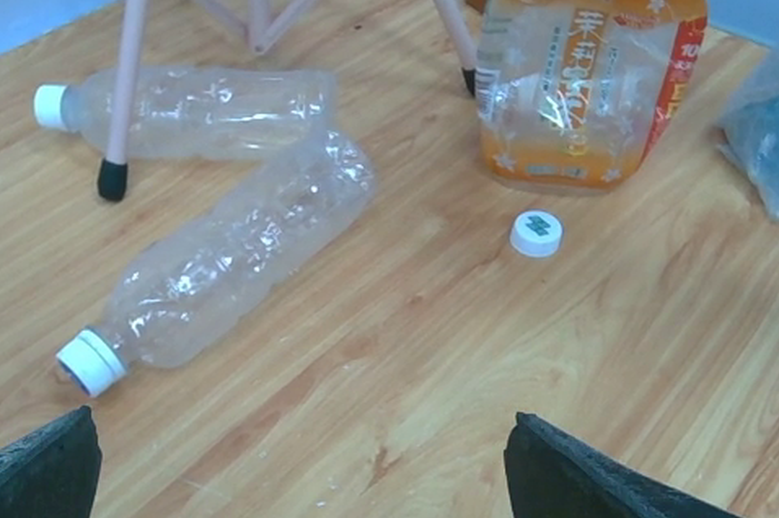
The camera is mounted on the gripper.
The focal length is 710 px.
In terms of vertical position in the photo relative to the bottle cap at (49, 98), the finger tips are further down.
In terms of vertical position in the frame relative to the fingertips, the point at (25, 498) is further down.
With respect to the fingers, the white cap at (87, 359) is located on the left.
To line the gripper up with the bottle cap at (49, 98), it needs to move 180mm to the left.
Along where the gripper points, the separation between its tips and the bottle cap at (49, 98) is 358mm.
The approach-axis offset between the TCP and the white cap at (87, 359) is 134mm.
